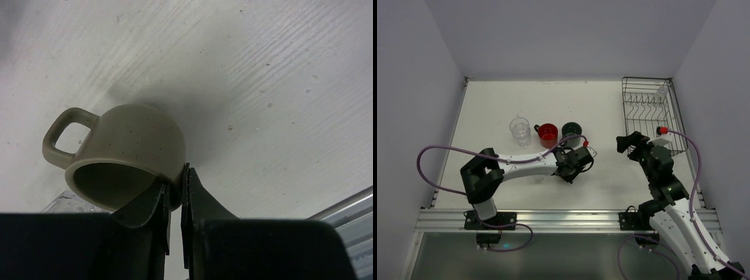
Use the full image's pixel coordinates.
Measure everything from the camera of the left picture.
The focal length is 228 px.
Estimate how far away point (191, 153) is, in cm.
18.6
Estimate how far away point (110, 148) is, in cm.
11.1
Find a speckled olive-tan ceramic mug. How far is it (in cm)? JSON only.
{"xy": [128, 146], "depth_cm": 11.2}
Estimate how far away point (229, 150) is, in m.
0.182
